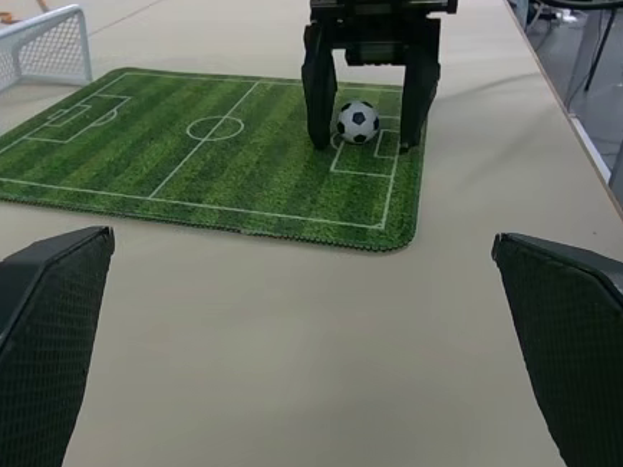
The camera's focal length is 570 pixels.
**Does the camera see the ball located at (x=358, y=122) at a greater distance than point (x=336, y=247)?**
yes

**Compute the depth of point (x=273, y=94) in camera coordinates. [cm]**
37.1 centimetres

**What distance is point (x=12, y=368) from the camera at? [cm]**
6.1 centimetres

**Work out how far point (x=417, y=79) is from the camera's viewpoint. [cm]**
28.9 centimetres

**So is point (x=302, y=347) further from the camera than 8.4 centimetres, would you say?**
yes

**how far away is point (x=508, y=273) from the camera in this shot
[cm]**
10.2 centimetres

